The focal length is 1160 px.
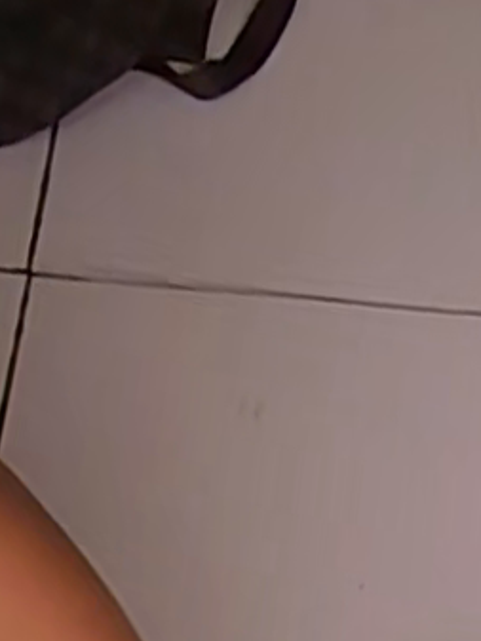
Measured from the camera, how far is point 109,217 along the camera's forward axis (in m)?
0.92

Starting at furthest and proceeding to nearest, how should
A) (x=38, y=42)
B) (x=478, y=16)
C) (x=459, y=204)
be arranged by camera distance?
(x=478, y=16), (x=459, y=204), (x=38, y=42)

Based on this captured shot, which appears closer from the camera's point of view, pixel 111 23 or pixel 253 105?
pixel 111 23

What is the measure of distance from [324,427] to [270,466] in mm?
48

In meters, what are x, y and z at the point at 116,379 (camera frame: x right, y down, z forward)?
(-0.089, 0.042, 0.829)

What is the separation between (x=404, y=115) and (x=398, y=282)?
18.2 centimetres

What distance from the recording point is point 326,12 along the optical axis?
3.346 feet

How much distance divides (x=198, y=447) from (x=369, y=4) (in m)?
0.43

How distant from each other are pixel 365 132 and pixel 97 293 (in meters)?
0.28

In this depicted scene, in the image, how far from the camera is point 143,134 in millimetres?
900

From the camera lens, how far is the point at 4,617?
30.4 cm

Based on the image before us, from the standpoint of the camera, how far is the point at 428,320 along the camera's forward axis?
832 millimetres

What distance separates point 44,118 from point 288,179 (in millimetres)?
200

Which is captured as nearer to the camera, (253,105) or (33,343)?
(33,343)

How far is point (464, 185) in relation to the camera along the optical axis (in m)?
0.92

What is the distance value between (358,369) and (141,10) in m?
0.31

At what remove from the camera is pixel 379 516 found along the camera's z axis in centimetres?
82.9

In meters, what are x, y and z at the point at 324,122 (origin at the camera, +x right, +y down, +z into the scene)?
(0.067, -0.159, 0.953)

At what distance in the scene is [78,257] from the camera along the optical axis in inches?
35.96

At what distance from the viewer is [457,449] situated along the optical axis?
31.92 inches

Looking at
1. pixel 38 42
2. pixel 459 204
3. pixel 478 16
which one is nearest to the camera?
pixel 38 42

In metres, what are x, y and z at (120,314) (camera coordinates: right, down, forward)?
(-0.084, -0.004, 0.816)
